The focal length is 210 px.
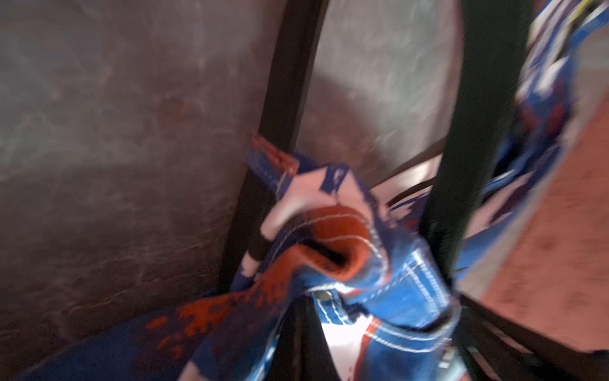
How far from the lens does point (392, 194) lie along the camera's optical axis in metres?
0.180

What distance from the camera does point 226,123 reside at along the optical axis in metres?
0.100

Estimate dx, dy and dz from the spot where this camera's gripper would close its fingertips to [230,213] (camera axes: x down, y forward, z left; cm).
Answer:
(-3.8, 2.2, 3.9)

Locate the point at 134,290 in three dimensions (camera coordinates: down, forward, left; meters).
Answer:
(0.048, 0.108, 0.085)

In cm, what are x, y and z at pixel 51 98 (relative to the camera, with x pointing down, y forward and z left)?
(-2.9, 7.1, 8.4)

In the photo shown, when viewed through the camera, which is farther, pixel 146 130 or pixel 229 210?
pixel 229 210

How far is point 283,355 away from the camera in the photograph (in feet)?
0.212

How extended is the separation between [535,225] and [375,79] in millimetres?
579

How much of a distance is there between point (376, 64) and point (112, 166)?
0.140 meters

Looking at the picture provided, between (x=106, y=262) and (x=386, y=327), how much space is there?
0.144 metres

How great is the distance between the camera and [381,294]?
4.18 inches

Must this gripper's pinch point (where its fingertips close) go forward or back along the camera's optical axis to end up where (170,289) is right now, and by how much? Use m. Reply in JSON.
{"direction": "forward", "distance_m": 0.022}

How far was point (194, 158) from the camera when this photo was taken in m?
0.099

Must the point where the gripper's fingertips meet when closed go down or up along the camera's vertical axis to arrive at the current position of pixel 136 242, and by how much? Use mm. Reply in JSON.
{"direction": "up", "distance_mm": 27}

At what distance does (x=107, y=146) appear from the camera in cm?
8.3

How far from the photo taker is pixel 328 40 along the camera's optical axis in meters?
0.107

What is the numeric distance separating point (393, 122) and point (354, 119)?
3.6cm

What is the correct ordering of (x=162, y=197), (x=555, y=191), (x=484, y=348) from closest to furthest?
1. (x=162, y=197)
2. (x=484, y=348)
3. (x=555, y=191)

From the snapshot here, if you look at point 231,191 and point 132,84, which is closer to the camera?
point 132,84

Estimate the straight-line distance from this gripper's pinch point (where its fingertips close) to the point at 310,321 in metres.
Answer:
0.018

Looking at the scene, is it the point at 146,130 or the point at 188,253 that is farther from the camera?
the point at 188,253

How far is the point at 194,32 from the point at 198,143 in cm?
4.0

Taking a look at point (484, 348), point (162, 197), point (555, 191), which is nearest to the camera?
point (162, 197)

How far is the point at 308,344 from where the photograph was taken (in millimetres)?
68

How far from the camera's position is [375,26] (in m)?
0.117

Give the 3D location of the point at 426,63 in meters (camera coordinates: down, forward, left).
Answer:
(-0.080, 0.144, -0.084)

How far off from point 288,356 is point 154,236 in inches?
3.22
